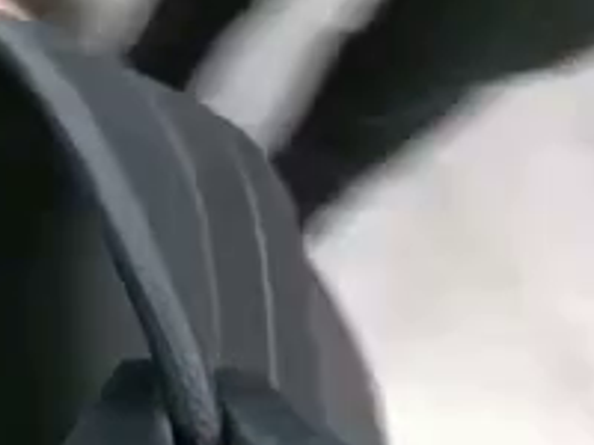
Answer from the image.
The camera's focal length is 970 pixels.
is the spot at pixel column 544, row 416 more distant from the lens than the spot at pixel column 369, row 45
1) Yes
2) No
1)
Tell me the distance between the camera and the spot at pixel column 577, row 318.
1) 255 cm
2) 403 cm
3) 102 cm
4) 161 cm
4)
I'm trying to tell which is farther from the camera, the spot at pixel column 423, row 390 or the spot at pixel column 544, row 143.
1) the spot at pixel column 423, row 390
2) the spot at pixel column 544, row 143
2)
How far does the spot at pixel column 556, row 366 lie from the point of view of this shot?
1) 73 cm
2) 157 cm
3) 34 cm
2)
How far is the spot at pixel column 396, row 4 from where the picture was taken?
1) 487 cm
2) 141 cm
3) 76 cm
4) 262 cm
3)
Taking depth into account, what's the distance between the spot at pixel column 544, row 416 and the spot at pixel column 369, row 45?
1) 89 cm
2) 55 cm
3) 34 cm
1)
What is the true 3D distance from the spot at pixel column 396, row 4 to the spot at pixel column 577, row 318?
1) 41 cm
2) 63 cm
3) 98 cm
3)
